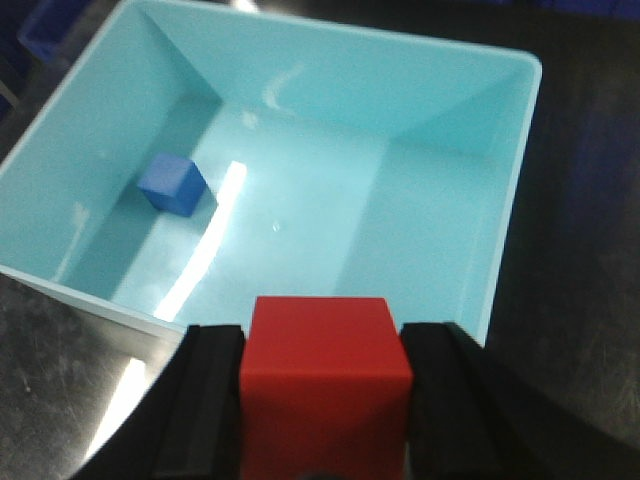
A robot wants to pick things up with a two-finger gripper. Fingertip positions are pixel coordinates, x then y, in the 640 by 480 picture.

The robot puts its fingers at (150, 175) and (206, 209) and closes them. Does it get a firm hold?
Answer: Yes

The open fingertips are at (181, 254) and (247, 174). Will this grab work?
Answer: No

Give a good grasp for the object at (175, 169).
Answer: [[145, 232], [212, 156]]

